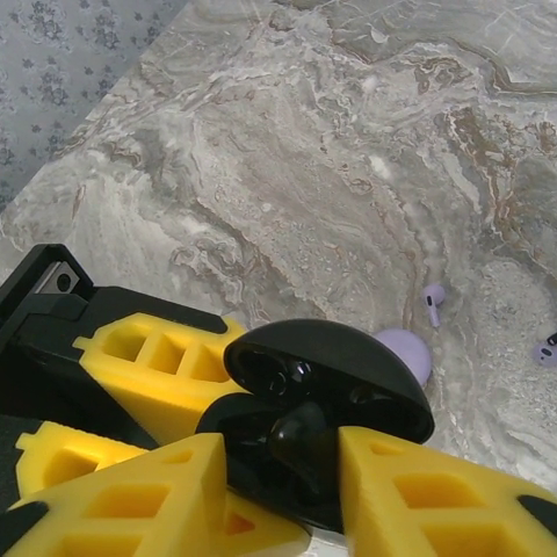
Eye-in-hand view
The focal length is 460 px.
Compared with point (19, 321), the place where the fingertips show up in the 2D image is lower.
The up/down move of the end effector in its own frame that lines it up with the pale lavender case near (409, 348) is 113 millimetres down.
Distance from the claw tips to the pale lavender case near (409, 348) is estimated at 247 millimetres.
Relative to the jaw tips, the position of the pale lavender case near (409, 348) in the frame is higher.
